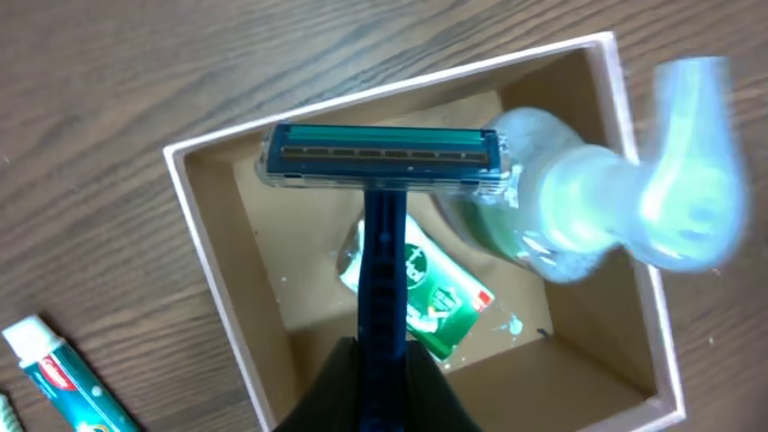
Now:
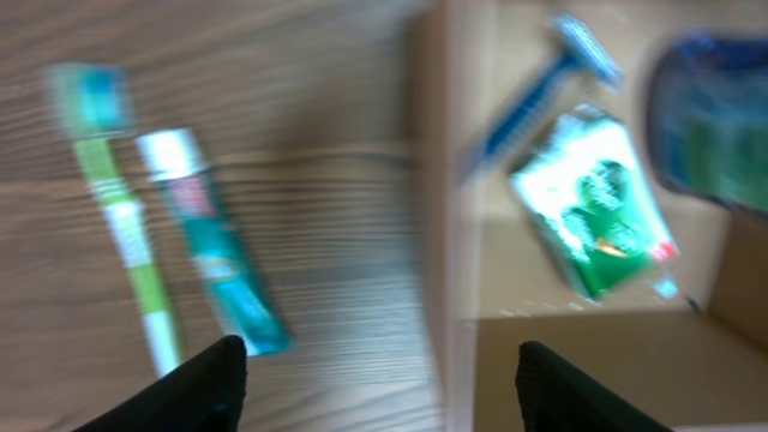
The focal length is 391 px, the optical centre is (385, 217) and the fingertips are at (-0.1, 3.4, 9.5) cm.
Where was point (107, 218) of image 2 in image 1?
out of view
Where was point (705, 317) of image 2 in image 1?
[553, 339]
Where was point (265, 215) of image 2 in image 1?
[137, 368]
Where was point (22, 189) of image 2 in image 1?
out of view
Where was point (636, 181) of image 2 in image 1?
[434, 254]
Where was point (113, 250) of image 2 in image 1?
out of view
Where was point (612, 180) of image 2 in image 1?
[411, 258]
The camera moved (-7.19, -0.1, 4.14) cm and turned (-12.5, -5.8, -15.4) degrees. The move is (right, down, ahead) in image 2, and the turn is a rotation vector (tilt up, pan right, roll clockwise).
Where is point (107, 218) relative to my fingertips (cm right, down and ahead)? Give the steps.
Match in image 1: out of view, so can't triangulate
Depth ≈ 22.3 cm
Right of the camera ≈ -16.1 cm
Down from the camera ≈ 0.1 cm
From the fingertips = (right, down, depth) - fingertips = (-16.1, 0.1, 22.3) - (-0.1, 3.4, 9.5) = (-16.0, -3.3, 12.8) cm
Would closing now pinch that exact spot? no
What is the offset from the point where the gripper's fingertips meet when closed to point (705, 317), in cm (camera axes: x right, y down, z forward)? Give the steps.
Match in image 1: (553, 339)
Lens distortion: small
Without the rotation = (553, 339) rotated by (12.5, 5.8, 15.4) degrees = (563, 299)
Shift in x = 563 - 705 = -142 px
Pixels from centre = 563 - 385 = 178 px
Depth = (focal length * move right - pixels from centre * move ahead) / shift = (391 * (-7.19) - 178 * 4.14) / (-142) = (-2811.29 - 736.92) / (-142) = -3548.21 / (-142) = 25.0 cm
Right of the camera ≈ 20.7 cm
Down from the camera ≈ 6.5 cm
From the fingertips = (right, down, depth) - fingertips = (20.7, 6.5, 25.0) - (-0.1, 3.4, 9.5) = (20.8, 3.1, 15.5) cm
Would closing now pinch that exact spot? no
